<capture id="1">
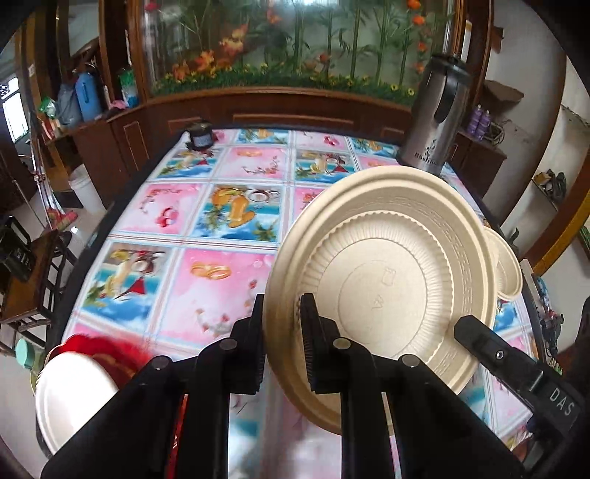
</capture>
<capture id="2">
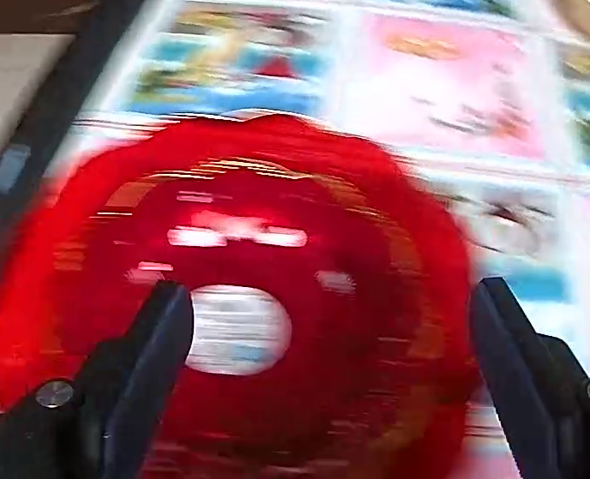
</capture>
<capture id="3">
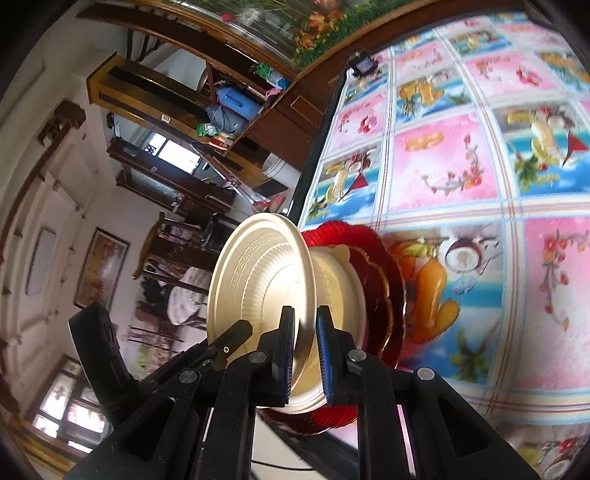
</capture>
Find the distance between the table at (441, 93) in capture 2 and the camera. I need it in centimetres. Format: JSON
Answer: {"estimate_cm": 32.2}
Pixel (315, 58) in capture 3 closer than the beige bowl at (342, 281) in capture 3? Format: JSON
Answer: {"estimate": false}
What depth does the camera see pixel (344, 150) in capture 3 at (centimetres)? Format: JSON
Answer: {"estimate_cm": 34.7}
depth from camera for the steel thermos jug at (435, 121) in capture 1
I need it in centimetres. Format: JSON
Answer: {"estimate_cm": 34.6}
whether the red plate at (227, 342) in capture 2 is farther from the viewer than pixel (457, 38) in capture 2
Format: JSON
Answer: {"estimate": false}
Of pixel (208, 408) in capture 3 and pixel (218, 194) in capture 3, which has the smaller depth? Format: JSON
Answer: {"estimate": "pixel (208, 408) in capture 3"}
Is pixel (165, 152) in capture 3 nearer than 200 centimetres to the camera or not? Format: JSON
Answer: {"estimate": false}
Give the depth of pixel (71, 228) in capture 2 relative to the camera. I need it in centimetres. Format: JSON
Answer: {"estimate_cm": 22.4}
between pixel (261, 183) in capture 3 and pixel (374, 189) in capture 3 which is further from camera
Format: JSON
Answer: {"estimate": "pixel (261, 183) in capture 3"}
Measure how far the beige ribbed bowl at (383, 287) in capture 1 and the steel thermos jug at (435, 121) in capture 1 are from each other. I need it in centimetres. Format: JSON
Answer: {"estimate_cm": 42.7}
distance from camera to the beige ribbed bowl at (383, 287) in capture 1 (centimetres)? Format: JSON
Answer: {"estimate_cm": 14.1}
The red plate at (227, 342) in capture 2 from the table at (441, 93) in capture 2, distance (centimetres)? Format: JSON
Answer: {"estimate_cm": 20.7}
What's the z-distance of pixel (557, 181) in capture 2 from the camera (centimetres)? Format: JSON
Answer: {"estimate_cm": 28.4}
